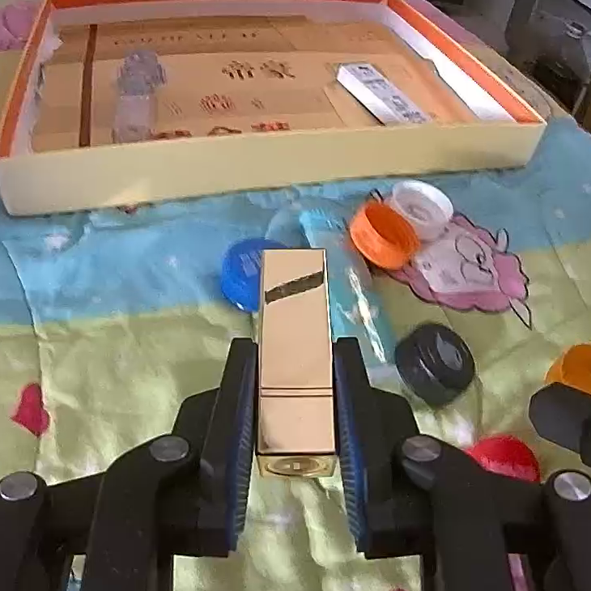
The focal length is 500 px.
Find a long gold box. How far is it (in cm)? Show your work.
Position in the image: (295, 347)
Edge pixels: (258, 362), (333, 362)
Size in the image = 333 - 258 = 75 px
True size ~ 1.7 cm
Distance from the camera = focal length * true size / size in the image = 500 * 1.7 / 75 = 11.3 cm
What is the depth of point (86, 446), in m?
0.136
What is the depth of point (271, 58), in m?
0.329
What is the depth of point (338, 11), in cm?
41.4
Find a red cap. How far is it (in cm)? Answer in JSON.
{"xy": [504, 457], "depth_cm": 14.2}
